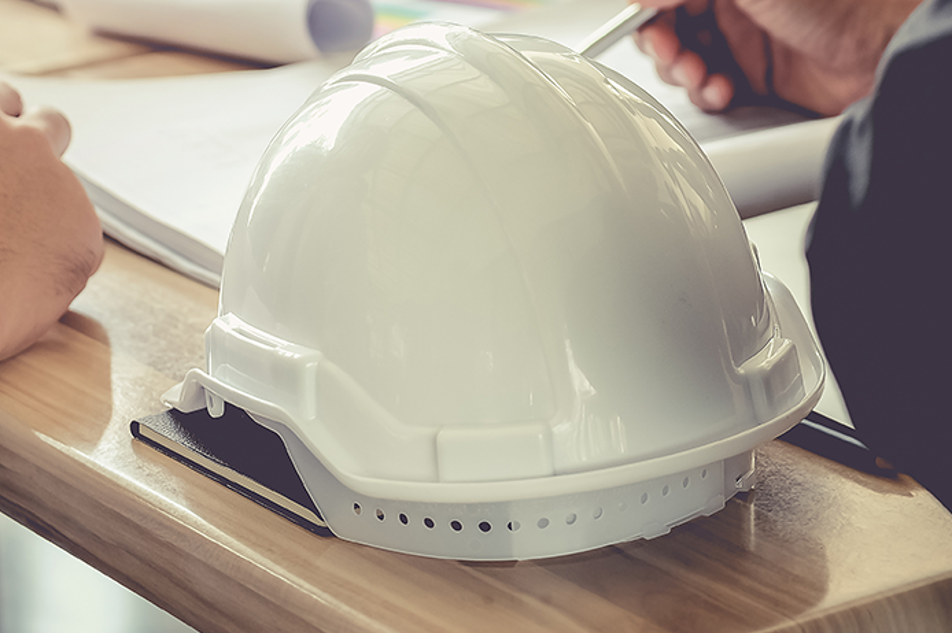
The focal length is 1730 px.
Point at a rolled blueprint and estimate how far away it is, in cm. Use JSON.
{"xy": [224, 7], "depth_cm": 132.1}
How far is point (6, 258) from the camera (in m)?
0.873
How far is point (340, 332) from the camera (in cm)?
67.7
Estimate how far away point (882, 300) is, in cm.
70.6
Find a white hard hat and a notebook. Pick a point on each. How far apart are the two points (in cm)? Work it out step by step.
White hard hat: at (501, 303), depth ~ 65.2 cm
Notebook: at (236, 458), depth ~ 74.7 cm
Gap across the image ~ 12.1 cm
Depth gap = 74.7 - 65.2 = 9.5 cm
Straight-line distance = sqrt(gap across the image**2 + depth gap**2) = sqrt(12.1**2 + 9.5**2) = 15.4 cm
